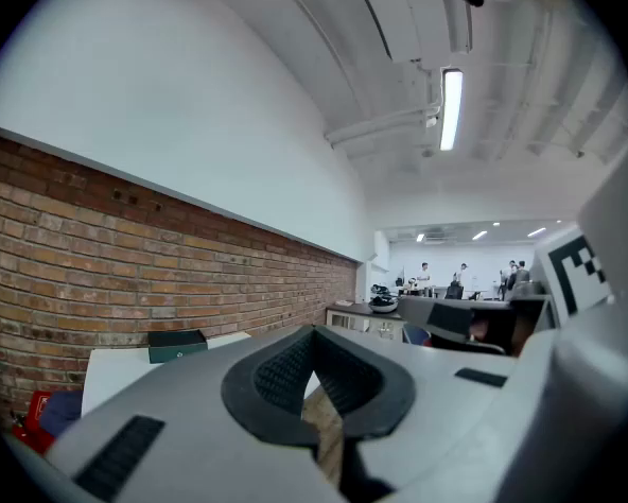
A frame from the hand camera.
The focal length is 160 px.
[request] Can you see whether pixel x=258, y=330 or the dark green box is farther from the camera? If it isn't there, say skip.
[reply] pixel x=258, y=330
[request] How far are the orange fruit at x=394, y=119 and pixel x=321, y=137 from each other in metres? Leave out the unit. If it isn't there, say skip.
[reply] skip
